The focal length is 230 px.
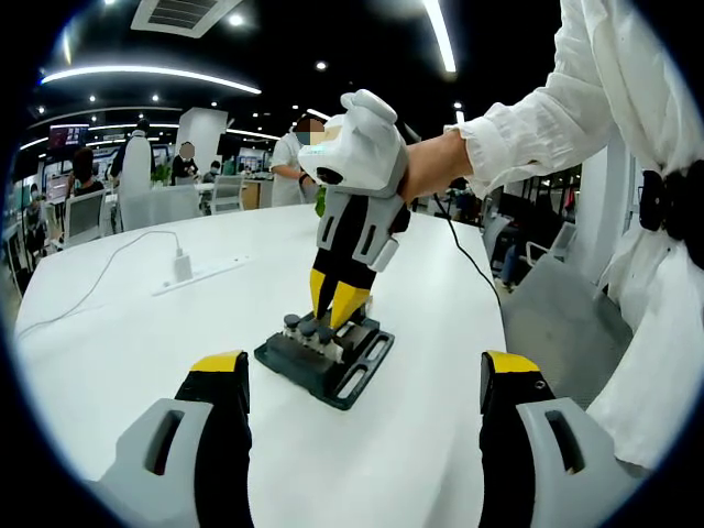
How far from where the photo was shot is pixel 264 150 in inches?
223.02

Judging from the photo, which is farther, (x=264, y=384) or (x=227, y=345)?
(x=227, y=345)

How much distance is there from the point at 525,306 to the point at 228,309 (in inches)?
21.64

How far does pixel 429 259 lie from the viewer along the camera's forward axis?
0.768 meters

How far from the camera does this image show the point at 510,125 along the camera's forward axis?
0.583 feet

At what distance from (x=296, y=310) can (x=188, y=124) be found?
6318 mm

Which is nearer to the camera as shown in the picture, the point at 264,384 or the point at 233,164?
the point at 264,384

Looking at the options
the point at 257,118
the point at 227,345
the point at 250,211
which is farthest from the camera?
the point at 257,118

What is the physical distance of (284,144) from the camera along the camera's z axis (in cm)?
155.9

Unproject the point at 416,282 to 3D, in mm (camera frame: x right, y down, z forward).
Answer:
(141, 60, 564)

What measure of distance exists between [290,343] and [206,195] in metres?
3.636

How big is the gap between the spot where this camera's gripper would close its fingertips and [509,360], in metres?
0.075

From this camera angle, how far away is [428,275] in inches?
24.42

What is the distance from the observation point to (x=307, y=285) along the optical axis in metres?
0.470

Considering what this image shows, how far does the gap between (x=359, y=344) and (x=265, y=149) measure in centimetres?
679.3

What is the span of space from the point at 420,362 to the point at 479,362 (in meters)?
0.098

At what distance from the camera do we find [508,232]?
2.511 metres

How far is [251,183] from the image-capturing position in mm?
4433

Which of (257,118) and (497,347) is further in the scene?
(257,118)

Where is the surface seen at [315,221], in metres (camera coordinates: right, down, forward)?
(-0.216, -0.176, 1.105)

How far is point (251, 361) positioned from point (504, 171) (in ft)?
1.211

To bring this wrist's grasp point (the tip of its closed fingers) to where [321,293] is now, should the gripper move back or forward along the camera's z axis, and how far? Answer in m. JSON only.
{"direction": "forward", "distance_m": 0.110}

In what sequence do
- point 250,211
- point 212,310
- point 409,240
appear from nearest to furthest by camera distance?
point 212,310
point 409,240
point 250,211

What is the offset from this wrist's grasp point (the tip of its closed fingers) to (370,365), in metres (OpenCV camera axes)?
(0.010, 0.077, 0.155)

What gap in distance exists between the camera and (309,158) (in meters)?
0.163

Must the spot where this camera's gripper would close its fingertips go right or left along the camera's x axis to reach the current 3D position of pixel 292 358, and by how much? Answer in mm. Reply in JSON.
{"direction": "left", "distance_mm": 75}

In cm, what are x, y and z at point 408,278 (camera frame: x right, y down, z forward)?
(12.4, 5.3, 58.1)
